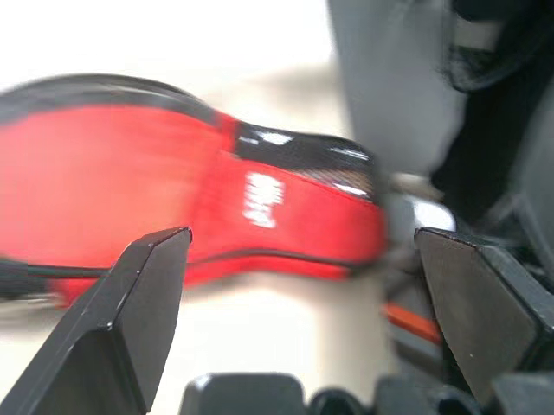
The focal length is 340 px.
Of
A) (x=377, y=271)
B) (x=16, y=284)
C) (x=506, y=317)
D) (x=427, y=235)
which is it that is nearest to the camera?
(x=506, y=317)

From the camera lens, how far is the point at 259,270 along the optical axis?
0.637ft

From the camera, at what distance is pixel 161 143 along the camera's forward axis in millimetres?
237

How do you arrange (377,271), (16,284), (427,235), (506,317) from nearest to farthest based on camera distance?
(506,317) < (427,235) < (16,284) < (377,271)

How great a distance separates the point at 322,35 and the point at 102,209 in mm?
338

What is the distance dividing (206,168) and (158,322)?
0.16 metres

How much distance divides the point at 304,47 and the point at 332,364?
336 millimetres

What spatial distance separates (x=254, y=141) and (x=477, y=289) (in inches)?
7.56

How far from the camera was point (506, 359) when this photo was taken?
0.215 feet

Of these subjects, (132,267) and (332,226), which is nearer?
(132,267)

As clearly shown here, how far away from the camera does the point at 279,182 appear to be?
0.702ft

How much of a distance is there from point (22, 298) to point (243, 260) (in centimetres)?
11.1

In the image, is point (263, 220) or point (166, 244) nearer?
point (166, 244)

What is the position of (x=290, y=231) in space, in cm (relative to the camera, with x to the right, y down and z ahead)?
(0.8, 1.1, 19.4)

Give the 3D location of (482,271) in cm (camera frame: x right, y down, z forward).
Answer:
(4.5, 1.3, 7.3)

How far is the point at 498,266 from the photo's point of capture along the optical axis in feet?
0.23

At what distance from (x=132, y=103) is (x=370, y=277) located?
213 mm

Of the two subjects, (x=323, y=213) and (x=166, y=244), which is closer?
(x=166, y=244)

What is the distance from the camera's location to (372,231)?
0.674 feet

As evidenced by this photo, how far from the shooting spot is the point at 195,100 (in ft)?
0.89

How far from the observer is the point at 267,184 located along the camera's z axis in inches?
8.37

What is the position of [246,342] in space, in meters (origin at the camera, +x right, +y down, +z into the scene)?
(-0.016, 0.069, 0.179)

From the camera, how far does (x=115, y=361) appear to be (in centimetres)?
6.0
